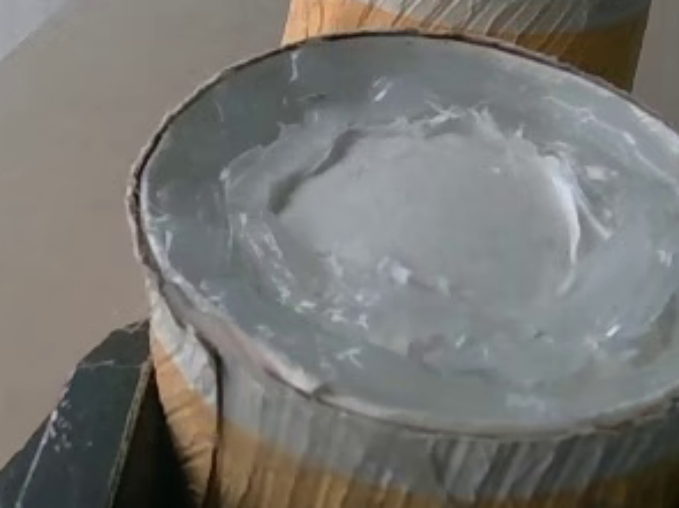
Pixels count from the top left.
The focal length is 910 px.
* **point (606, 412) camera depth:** 0.062 metres
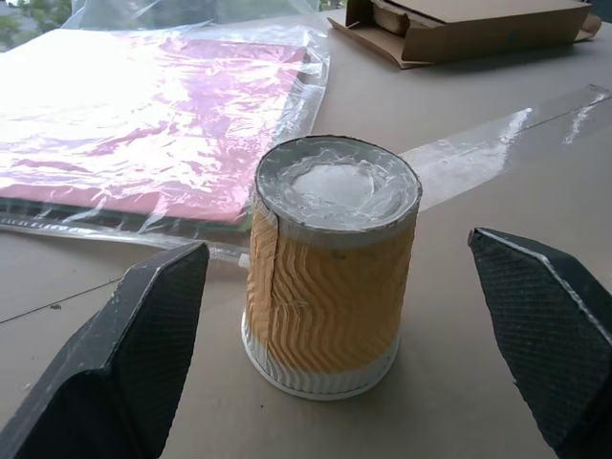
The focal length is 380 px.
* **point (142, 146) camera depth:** 0.242 metres
